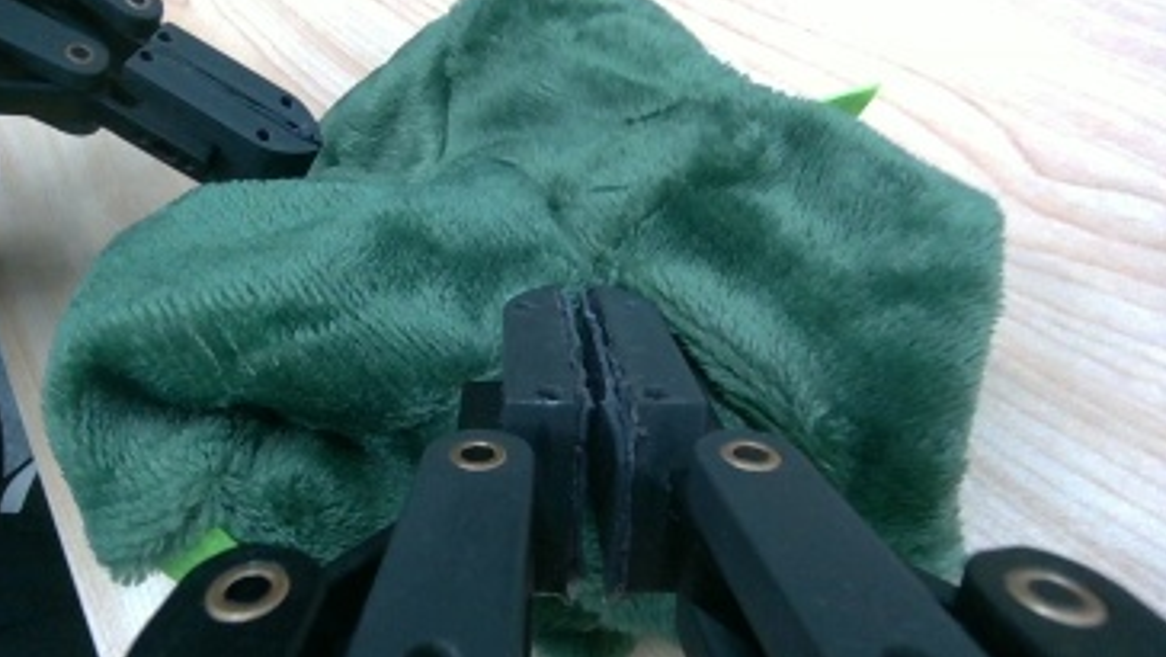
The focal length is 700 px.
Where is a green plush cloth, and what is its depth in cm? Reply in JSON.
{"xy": [555, 152], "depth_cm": 13.2}
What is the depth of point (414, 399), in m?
0.097
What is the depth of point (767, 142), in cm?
11.7
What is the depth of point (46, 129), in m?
0.298
